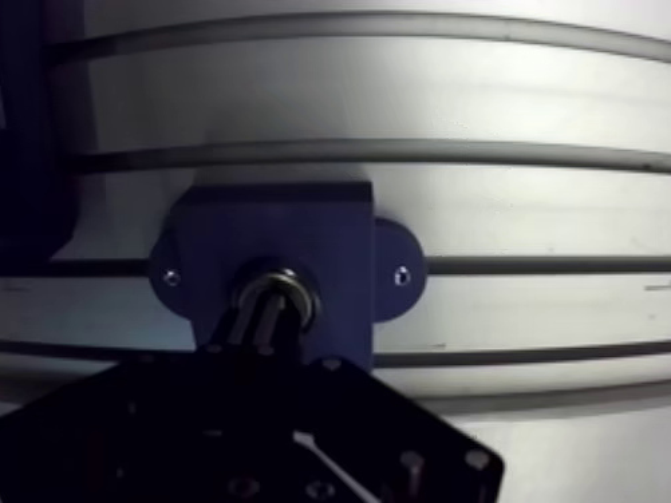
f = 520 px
The distance between the camera and point (x=419, y=179) comes out to twenty centimetres.
The camera is separated from point (x=166, y=127) by twenty centimetres.
The range from the camera to point (x=401, y=68) is eighteen centimetres.
The estimated distance from point (x=419, y=179) to point (x=166, y=127) is ten centimetres.
The estimated depth of point (x=510, y=94) from the camera is eighteen centimetres.
Point (x=58, y=110) sits nineteen centimetres from the camera.
Measured from the camera, point (x=658, y=199) is twenty centimetres away.
